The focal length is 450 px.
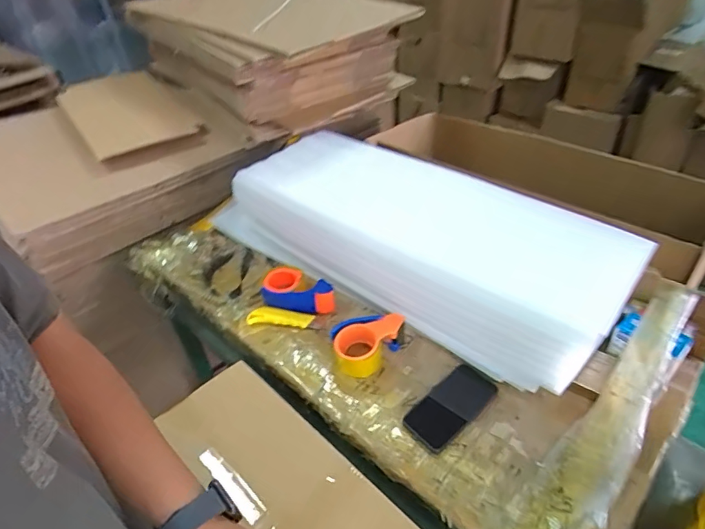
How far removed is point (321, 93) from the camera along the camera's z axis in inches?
47.78

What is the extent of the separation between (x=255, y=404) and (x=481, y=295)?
16.23 inches

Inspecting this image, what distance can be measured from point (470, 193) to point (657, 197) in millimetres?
478

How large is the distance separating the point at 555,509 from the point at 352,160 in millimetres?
758

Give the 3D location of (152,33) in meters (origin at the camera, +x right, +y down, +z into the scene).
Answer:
(-0.576, -0.668, 1.303)

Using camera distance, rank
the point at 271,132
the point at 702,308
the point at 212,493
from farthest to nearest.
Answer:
the point at 271,132 → the point at 702,308 → the point at 212,493

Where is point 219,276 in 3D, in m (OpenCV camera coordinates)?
(-0.303, 0.027, 1.032)

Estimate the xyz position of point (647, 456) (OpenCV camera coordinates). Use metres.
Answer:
(0.423, 0.276, 0.649)

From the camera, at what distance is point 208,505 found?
38.8cm

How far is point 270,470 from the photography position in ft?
2.24

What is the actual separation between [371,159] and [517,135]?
438 mm

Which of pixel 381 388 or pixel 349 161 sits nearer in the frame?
pixel 381 388

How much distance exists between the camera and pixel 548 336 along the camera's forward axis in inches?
25.30

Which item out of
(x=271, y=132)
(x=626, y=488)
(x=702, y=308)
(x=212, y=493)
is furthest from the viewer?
(x=271, y=132)

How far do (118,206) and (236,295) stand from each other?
1.039 ft

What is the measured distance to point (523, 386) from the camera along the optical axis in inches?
28.03

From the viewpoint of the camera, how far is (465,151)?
4.400 ft

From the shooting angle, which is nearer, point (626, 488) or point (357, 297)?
point (626, 488)

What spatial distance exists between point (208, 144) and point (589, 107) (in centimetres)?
165.2

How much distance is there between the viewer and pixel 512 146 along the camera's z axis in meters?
1.22

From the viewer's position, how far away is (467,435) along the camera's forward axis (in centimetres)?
70.8

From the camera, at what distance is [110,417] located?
1.323ft

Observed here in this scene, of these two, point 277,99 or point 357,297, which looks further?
point 277,99
